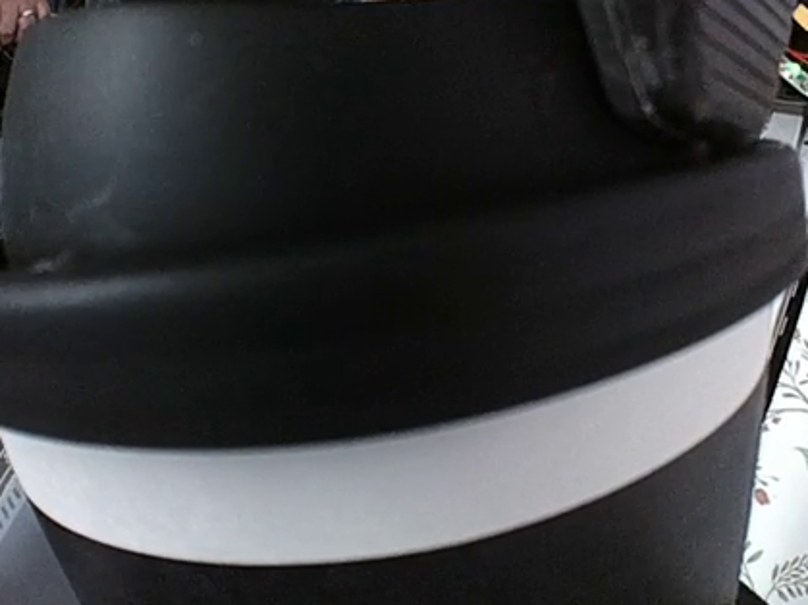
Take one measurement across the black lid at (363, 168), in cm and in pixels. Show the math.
True span: about 2.8 cm
Edge pixels: (361, 6), (367, 433)
Span in pixels = sqrt((367 - 361)^2 + (433 - 6)^2) = 427 px
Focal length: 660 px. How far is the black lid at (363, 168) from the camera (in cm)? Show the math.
Depth = focal length * true span / span in pixels = 660 * 2.8 / 427 = 4.3 cm
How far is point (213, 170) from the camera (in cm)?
4.1
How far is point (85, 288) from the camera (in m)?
0.040
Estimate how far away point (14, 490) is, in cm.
47.2
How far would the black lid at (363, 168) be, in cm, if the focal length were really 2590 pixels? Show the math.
Depth = focal length * true span / span in pixels = 2590 * 2.8 / 427 = 17.0 cm
